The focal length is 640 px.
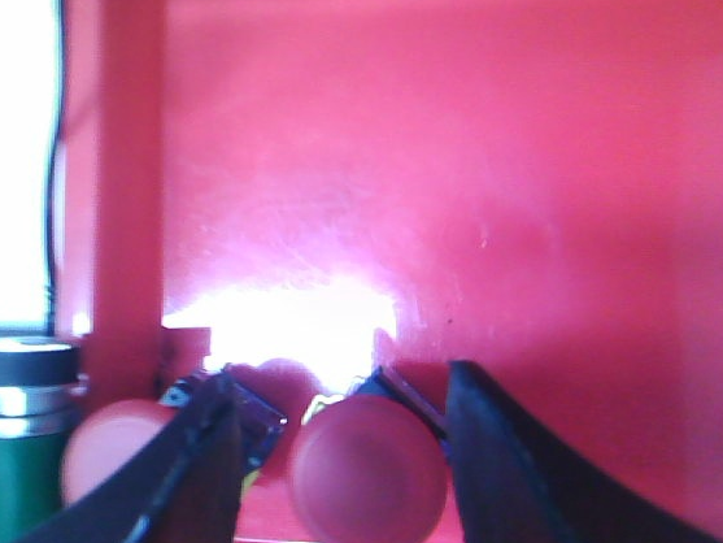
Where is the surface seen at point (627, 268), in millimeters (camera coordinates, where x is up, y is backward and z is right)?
(1, -223, 90)

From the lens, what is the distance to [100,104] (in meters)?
0.219

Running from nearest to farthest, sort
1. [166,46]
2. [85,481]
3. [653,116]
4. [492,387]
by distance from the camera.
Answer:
[492,387] → [85,481] → [653,116] → [166,46]

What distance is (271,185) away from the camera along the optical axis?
0.790 ft

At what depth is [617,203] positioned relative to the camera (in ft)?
0.733

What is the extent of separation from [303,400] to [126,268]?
80mm

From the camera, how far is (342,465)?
15.5 cm

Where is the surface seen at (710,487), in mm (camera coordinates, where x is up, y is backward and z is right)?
(-69, -215, 112)

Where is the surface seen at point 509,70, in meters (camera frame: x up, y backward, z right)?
(0.072, -0.229, 0.053)

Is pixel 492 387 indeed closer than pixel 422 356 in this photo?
Yes

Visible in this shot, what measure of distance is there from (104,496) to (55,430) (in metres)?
0.122

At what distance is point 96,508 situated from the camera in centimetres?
7.3

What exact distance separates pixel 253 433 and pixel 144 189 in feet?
0.325

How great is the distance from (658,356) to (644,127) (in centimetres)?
7.7

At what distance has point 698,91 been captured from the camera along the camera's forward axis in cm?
21.9

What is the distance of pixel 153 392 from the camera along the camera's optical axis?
241 millimetres

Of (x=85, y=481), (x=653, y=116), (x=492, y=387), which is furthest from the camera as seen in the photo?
(x=653, y=116)

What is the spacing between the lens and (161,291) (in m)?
0.243

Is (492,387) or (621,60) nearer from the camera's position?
(492,387)

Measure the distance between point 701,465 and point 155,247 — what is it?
0.204 m

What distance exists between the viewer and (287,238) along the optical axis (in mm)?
239

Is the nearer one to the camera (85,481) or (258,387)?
(85,481)

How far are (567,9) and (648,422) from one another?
143 millimetres
